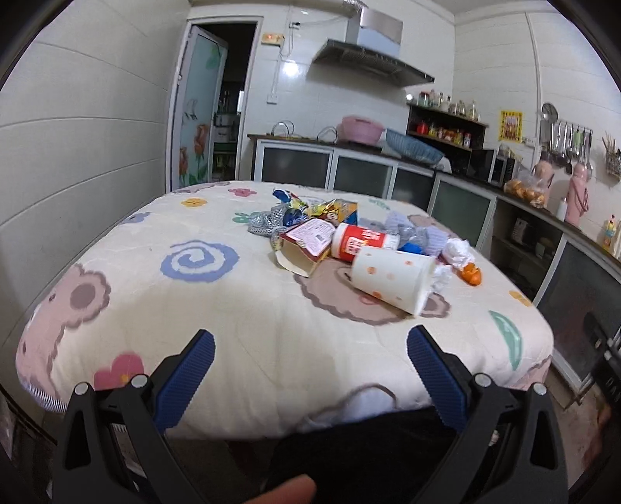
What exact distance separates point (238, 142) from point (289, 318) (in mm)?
1982

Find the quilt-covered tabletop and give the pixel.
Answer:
[217, 310]

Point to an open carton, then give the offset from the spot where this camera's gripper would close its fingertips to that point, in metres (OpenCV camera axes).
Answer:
[305, 248], offset (-0.005, -0.055, 0.164)

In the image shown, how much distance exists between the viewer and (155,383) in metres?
0.063

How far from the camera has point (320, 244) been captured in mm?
321

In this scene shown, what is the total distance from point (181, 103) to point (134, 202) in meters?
1.047

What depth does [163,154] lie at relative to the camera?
5.399ft

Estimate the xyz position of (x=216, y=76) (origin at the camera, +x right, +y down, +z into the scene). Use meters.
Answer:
(-0.993, -2.002, 1.813)

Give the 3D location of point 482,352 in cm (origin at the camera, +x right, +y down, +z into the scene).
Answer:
(19.6, 10.0, 20.6)

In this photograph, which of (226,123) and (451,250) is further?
(226,123)

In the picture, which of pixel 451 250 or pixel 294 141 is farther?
pixel 294 141

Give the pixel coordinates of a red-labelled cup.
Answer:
(359, 242)

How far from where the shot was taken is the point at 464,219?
4.544 ft

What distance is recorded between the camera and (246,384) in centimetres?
16.1

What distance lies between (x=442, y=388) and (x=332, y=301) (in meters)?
0.188

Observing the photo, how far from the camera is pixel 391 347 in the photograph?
0.662 feet

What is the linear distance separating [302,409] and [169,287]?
0.600 ft

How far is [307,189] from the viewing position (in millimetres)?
786

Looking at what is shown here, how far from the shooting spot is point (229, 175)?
3.069 meters

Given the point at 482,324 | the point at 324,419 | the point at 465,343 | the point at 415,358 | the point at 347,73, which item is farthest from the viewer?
the point at 347,73

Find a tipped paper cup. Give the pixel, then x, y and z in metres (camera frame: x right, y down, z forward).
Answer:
[392,280], at (0.084, 0.016, 0.233)
